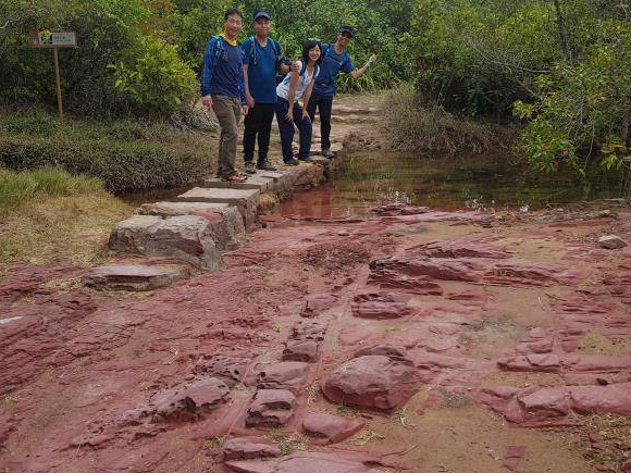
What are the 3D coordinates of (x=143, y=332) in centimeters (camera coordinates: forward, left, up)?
(382, 99, -55)

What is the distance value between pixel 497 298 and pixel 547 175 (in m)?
6.01

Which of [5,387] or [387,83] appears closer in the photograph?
[5,387]

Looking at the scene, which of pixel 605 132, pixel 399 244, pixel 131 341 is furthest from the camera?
pixel 605 132

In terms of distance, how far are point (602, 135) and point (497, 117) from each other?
431cm

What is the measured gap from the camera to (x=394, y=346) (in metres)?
3.26

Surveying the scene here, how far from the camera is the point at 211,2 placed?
1278 centimetres

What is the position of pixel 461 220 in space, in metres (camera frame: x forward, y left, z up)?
(6.24, -1.38, 0.16)

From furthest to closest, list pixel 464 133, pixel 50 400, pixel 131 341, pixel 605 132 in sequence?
pixel 464 133
pixel 605 132
pixel 131 341
pixel 50 400

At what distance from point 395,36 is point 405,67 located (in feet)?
11.9

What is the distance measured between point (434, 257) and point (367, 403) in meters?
2.08

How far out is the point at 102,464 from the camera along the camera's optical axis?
2617 mm

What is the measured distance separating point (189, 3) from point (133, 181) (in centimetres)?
664

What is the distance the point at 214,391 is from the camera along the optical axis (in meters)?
3.01

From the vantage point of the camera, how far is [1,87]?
969cm

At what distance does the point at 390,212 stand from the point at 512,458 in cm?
464

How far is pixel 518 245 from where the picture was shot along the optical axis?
495cm

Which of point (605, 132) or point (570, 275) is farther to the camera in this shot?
point (605, 132)

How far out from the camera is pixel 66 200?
639 centimetres

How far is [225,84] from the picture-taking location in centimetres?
686

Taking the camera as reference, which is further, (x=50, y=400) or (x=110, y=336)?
(x=110, y=336)

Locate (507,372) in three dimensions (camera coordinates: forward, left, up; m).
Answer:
(3.04, -0.87, -0.62)

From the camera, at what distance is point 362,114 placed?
14073mm
